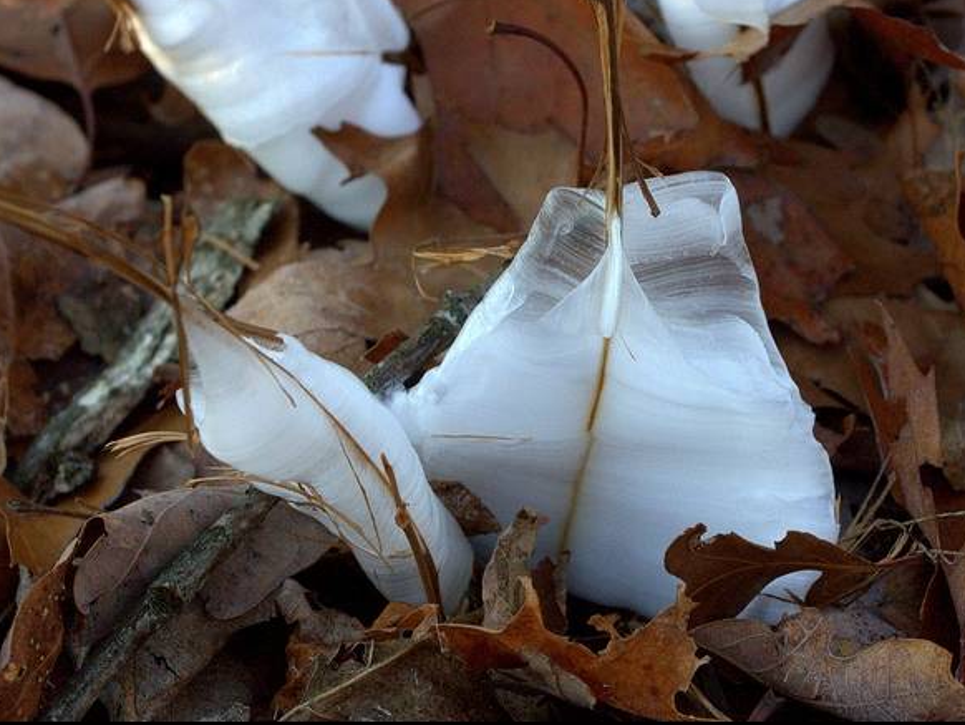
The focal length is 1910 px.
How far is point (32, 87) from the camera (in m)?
0.590
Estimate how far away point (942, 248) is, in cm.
48.3
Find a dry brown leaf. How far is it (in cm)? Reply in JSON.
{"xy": [509, 63], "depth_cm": 50.6}
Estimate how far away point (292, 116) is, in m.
0.483
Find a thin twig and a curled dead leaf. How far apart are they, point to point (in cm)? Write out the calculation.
Thin twig: pixel (237, 528), depth ≈ 41.1 cm
Curled dead leaf: pixel (846, 666), depth ≈ 39.7 cm
Gap in the image plane ≈ 13.1 cm
Depth gap = 41.1 - 39.7 = 1.4 cm
Straight-line distance = √(gap in the image plane² + depth gap²) = √(13.1² + 1.4²) = 13.2 cm
